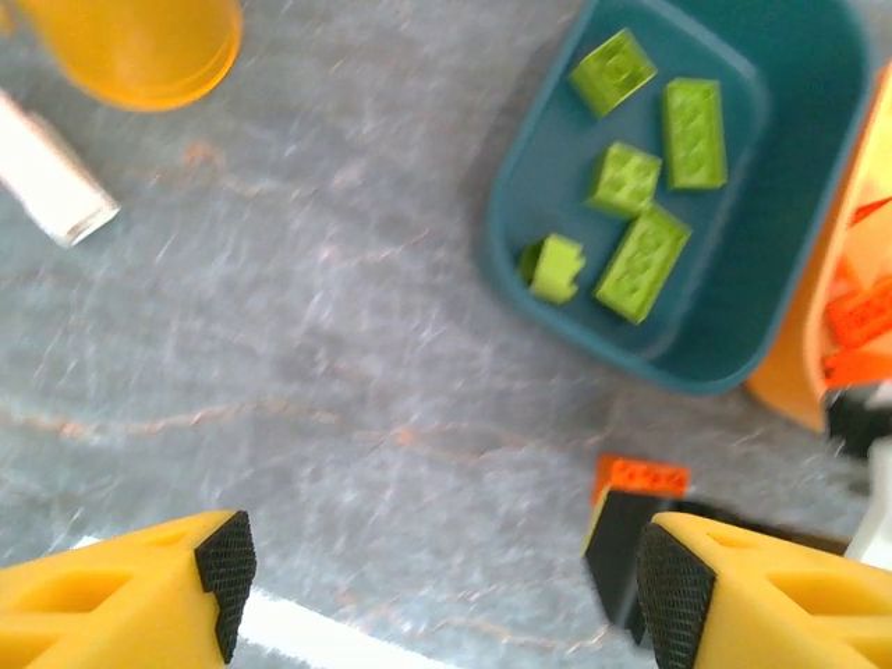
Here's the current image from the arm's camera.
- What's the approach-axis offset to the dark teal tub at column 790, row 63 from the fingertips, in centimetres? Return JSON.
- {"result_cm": 30.8}
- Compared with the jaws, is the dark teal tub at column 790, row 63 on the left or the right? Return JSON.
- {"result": "right"}
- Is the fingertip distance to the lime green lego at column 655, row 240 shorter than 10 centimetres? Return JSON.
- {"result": false}
